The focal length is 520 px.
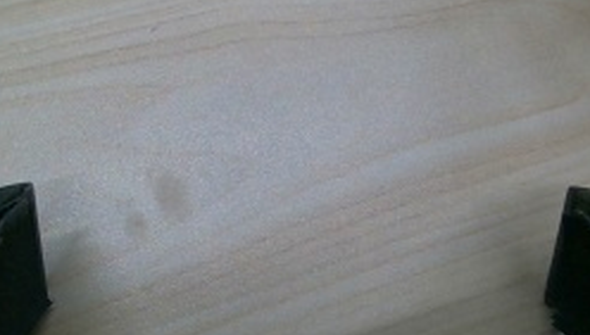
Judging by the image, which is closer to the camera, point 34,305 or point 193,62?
point 34,305

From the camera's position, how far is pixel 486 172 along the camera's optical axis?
10.9 centimetres

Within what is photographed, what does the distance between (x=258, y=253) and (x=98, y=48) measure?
0.058m

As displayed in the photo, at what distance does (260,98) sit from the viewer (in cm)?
11.1

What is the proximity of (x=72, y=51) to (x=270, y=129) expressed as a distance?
0.157 ft

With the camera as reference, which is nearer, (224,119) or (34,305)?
(34,305)

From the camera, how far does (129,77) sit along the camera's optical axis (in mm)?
110

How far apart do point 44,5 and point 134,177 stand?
49 mm

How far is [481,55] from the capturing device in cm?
11.9

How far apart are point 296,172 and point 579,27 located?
0.074 metres

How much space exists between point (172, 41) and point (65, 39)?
2.4 centimetres

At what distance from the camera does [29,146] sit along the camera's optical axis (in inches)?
4.06

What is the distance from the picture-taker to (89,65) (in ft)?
0.363

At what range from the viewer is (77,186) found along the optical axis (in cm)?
10.1

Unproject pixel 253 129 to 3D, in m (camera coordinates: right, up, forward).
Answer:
(-0.009, 0.008, 0.108)

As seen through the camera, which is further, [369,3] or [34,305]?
[369,3]

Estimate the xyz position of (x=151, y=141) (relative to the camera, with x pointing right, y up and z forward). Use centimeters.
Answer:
(-3.0, 0.5, 10.6)

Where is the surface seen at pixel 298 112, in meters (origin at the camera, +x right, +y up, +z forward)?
(0.000, 0.012, 0.111)

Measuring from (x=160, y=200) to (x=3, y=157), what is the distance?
0.034m

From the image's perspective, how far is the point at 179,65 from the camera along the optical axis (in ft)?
0.368

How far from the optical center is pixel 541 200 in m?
0.108
